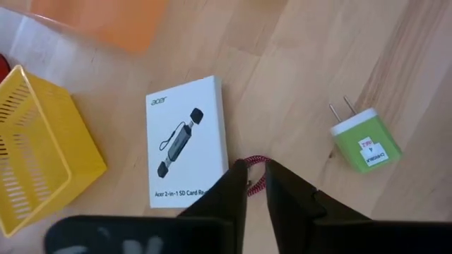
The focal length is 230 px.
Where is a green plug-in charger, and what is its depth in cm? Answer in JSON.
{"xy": [360, 138], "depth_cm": 16.2}
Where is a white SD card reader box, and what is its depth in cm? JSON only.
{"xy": [186, 141], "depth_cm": 21.1}
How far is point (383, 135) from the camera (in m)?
0.158
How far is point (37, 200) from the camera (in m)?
0.265
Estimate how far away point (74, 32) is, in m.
0.306
